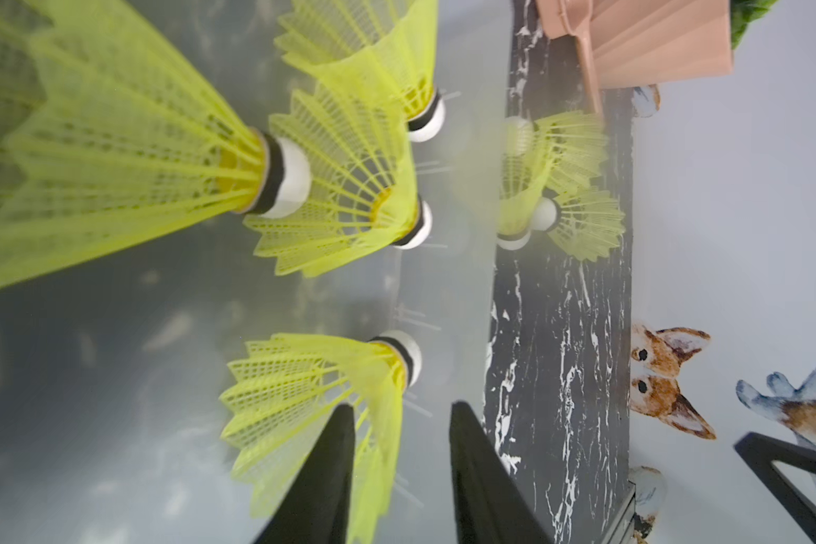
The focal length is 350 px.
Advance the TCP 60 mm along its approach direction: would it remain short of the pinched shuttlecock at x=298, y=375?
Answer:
no
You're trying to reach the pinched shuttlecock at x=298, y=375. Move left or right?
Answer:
I'm going with left.
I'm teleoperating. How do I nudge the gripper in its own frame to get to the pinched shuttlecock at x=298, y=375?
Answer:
It's 42 mm to the left, 25 mm down and 36 mm forward.
